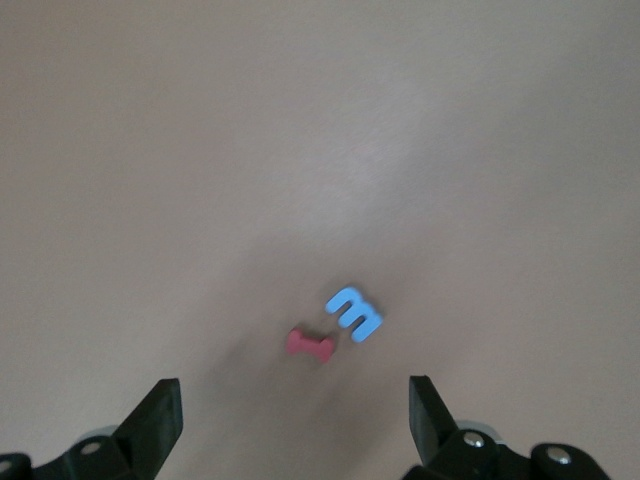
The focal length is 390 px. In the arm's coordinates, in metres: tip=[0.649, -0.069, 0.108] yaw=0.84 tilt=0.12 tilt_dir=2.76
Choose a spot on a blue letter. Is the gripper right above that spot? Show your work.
Blue letter: pixel (355, 313)
Where the gripper would land: (312, 325)
Error right in the image ≈ 0.030 m
Error up in the image ≈ 0.010 m
Image right, in the arm's axes = (cos(yaw), sin(yaw)) = (cos(0.84), sin(0.84)) = (0.667, 0.745)
Image up, in the arm's axes = (-sin(yaw), cos(yaw)) = (-0.745, 0.667)
Move = error right · image right + error up · image up = 0.030 · (0.667, 0.745) + 0.010 · (-0.745, 0.667) = (0.013, 0.029) m
Target = tip + move = (0.649, -0.069) + (0.013, 0.029) = (0.662, -0.040) m
Length of the move = √(0.013² + 0.029²) = 0.032 m
Lined up (within 0.02 m)? 0.032 ≥ 0.02, so no
